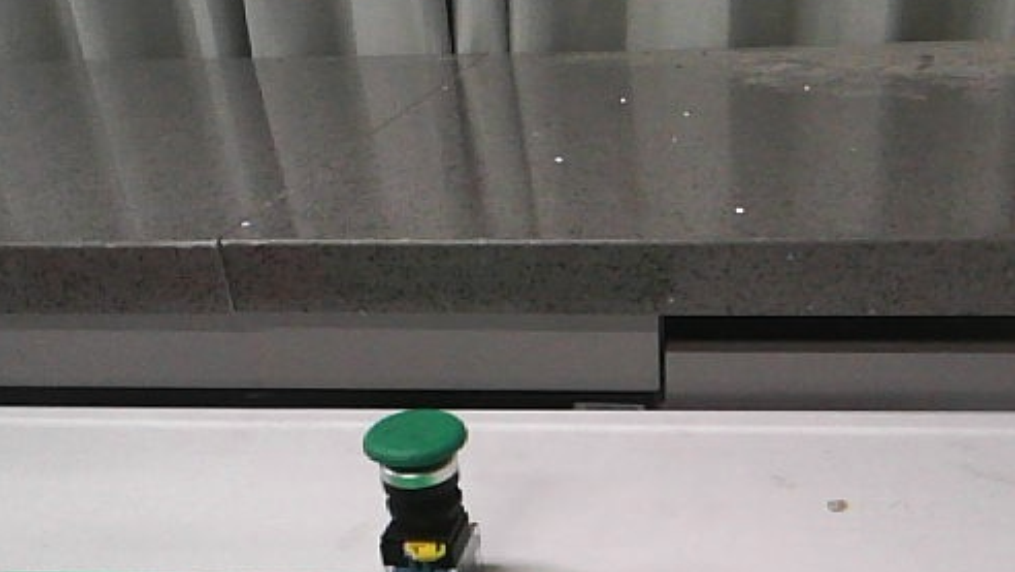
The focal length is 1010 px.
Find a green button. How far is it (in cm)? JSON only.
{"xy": [417, 438], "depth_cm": 37.6}
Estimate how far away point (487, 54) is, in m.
0.986
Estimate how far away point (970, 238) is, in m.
0.484
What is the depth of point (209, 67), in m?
0.986
